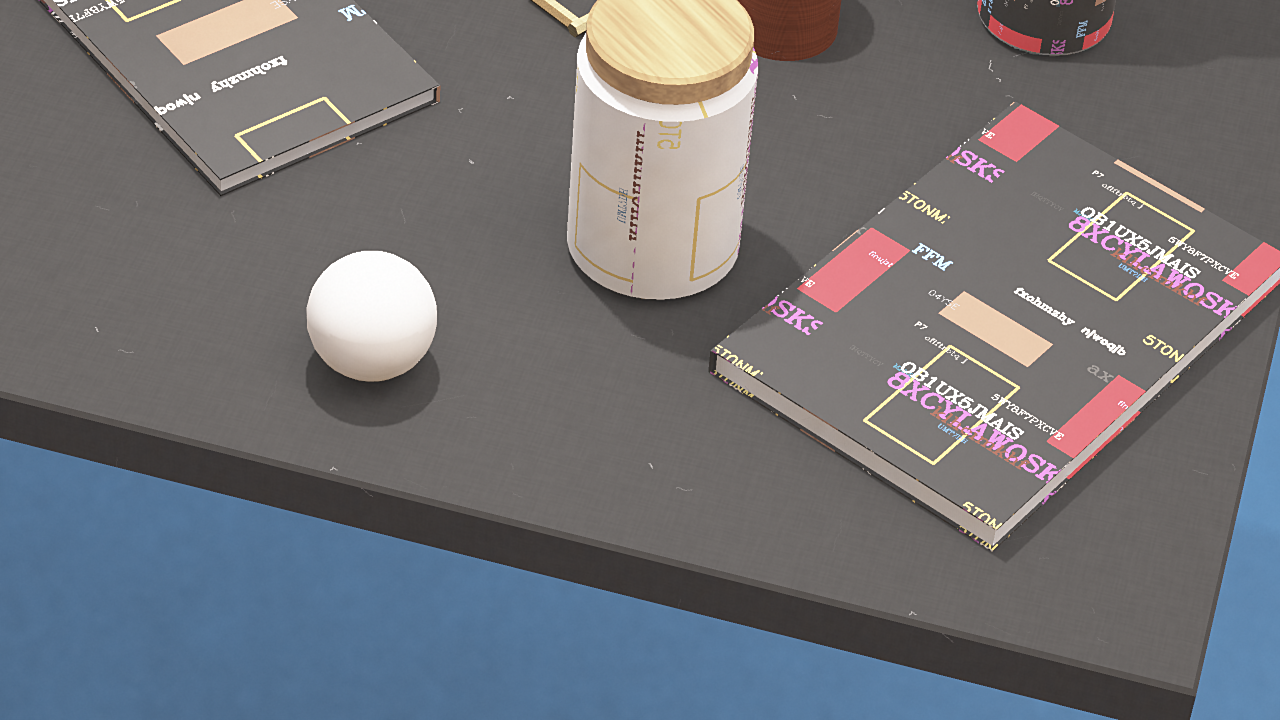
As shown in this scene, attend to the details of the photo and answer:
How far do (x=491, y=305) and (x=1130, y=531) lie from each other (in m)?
0.300

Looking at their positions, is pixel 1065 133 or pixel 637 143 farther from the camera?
pixel 1065 133

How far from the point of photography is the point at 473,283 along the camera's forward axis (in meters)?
1.629

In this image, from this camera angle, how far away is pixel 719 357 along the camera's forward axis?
1591mm

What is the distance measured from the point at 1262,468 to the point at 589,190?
1318 millimetres

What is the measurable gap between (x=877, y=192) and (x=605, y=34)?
0.194 metres

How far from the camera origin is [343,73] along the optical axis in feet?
5.603

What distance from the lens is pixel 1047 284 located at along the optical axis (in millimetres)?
1629

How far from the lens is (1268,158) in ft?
5.641

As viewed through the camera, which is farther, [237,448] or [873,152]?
[873,152]

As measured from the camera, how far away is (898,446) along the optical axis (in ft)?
5.096

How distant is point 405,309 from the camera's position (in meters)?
1.548

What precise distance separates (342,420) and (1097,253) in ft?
1.154

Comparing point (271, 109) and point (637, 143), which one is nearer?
point (637, 143)

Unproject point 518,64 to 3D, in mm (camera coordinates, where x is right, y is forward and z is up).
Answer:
(-58, 1736, 141)

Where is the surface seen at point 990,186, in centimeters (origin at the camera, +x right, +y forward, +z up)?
(16.1, 167.3, 8.0)

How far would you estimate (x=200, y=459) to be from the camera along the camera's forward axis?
155.8cm

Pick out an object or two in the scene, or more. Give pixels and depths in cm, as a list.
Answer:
- jar (661,144): 155.4 cm
